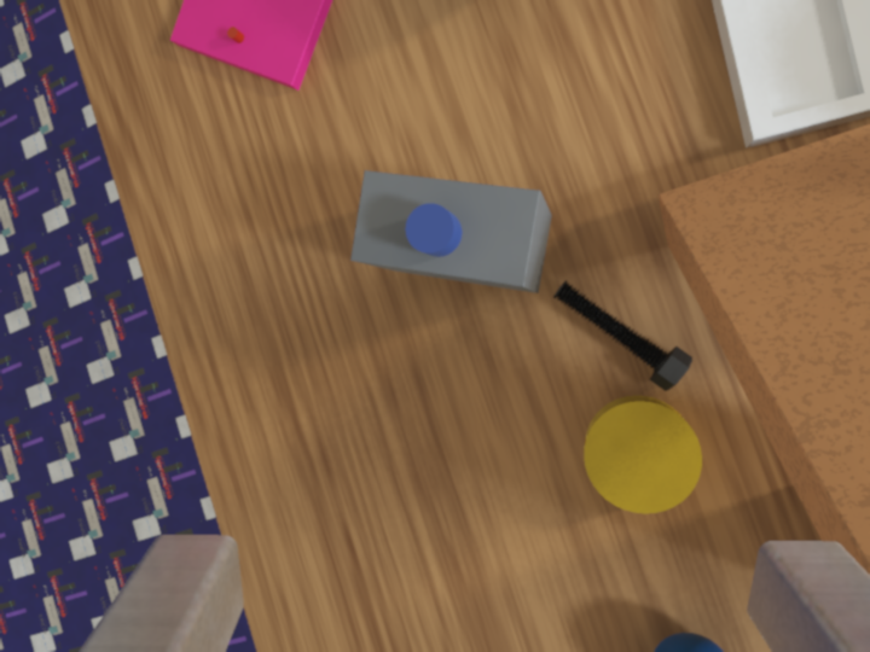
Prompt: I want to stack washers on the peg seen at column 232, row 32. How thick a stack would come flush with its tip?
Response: approximately 0.008 metres

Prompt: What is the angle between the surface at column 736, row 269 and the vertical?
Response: approximately 41°

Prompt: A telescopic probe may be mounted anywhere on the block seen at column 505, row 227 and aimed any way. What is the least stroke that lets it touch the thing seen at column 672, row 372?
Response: approximately 0.009 metres

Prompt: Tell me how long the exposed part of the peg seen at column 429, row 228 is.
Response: approximately 0.017 metres

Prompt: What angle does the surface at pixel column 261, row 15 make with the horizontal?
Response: approximately 0°

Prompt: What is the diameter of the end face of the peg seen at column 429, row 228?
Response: approximately 0.021 metres

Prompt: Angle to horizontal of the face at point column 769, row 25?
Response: approximately 0°

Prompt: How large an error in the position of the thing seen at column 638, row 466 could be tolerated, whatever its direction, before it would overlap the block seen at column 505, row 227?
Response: approximately 0.069 metres

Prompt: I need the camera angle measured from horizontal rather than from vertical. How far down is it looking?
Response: approximately 75°

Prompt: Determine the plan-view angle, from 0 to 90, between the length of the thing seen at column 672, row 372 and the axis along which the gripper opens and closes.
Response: approximately 36°

